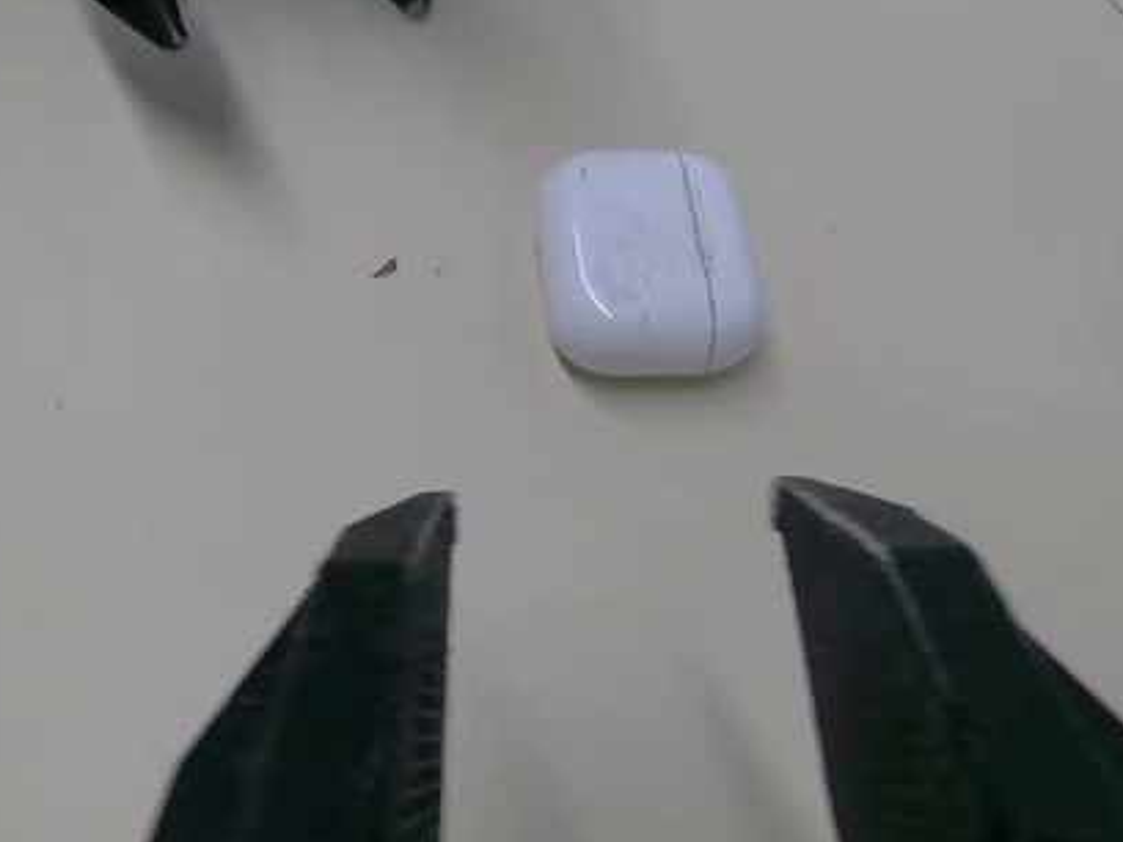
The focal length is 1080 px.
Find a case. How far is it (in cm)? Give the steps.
Pixel: (645, 260)
Edge pixels: (541, 269), (753, 260)
Span in pixels = √((753 - 541)² + (269 - 260)²) = 212 px
True span ≈ 4.2 cm
Distance from the camera = focal length · true span / span in pixels = 1080 · 4.2 / 212 = 21.4 cm
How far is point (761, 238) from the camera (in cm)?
23.8
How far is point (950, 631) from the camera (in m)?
0.069
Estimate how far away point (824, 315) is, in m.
0.229
